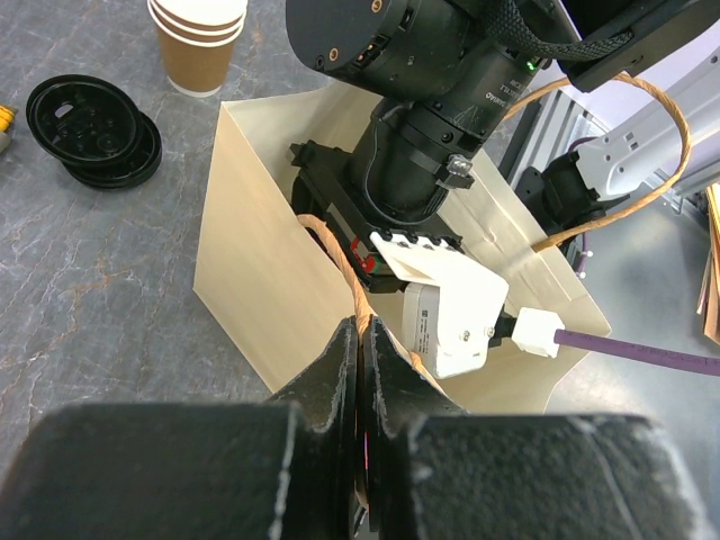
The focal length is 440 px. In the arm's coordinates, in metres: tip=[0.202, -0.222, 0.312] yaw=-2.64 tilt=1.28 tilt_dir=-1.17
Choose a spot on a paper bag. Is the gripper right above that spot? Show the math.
Paper bag: at (276, 293)
Spot straight below the gripper: (258, 406)
Error right in the image ≈ -0.014 m (as if seen from straight overhead; perspective puts the point's pixel right of the landing spot)
Error up in the image ≈ 0.051 m
Image right, in the arm's axes = (cos(yaw), sin(yaw)) = (cos(-2.64), sin(-2.64)) = (-0.877, -0.481)
Image up, in the arm's axes = (-sin(yaw), cos(yaw)) = (0.481, -0.877)
Move = error right × image right + error up × image up = -0.014 × (-0.877, -0.481) + 0.051 × (0.481, -0.877) = (0.037, -0.038) m
New position = tip + move = (0.202, -0.222) + (0.037, -0.038) = (0.239, -0.260) m
Length of the move = √(0.037² + (-0.038)²) = 0.053 m
Lined up (within 0.02 m)? 0.053 ≥ 0.02, so no
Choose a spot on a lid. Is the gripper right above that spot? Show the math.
Lid: at (86, 123)
Spot straight below the gripper: (258, 406)
Error right in the image ≈ -0.186 m
Error up in the image ≈ 0.245 m
Image right, in the arm's axes = (cos(yaw), sin(yaw)) = (cos(-2.64), sin(-2.64)) = (-0.877, -0.481)
Image up, in the arm's axes = (-sin(yaw), cos(yaw)) = (0.481, -0.877)
Move = error right × image right + error up × image up = -0.186 × (-0.877, -0.481) + 0.245 × (0.481, -0.877) = (0.281, -0.125) m
New position = tip + move = (0.202, -0.222) + (0.281, -0.125) = (0.483, -0.347) m
Length of the move = √(0.281² + (-0.125)²) = 0.308 m
Lined up (within 0.02 m)? 0.308 ≥ 0.02, so no
